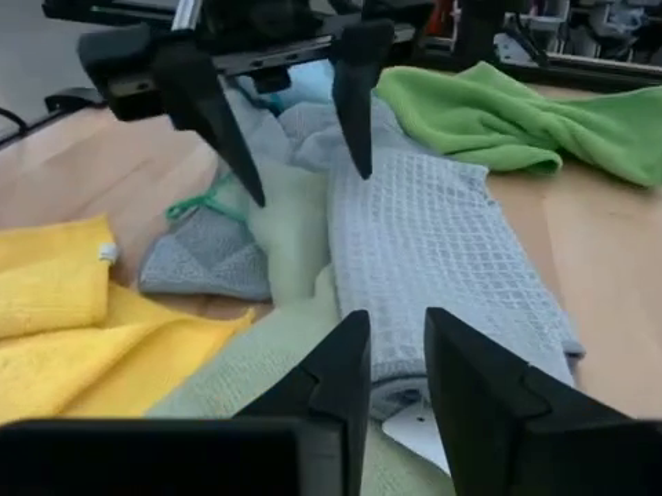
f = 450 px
[request] How far from pixel x=320, y=171 is pixel x=105, y=390? [centimeters] Digits only.
[reply] 18.2
[request] Depth estimate for pixel x=31, y=102, please. [centimeters] Digits only.
[reply] 44.1
[request] How far would I have to move to get from pixel x=195, y=230 to pixel x=625, y=83 in a straight line? [centimeters] Digits only.
[reply] 55.9
[request] 30 cm — is pixel x=105, y=390 closer than that to the camera?
[reply] yes
